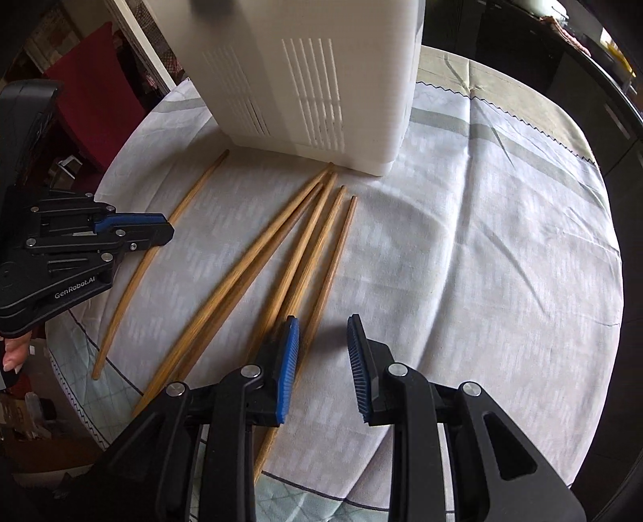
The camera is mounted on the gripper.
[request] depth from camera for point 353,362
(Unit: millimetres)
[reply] 99 mm
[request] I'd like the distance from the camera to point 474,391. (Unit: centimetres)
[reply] 6.3 cm
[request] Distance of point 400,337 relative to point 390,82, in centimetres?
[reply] 12.4 cm
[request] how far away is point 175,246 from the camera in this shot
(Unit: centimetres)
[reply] 16.1 cm
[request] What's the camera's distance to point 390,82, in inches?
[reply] 3.2 in
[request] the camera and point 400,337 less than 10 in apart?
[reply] yep
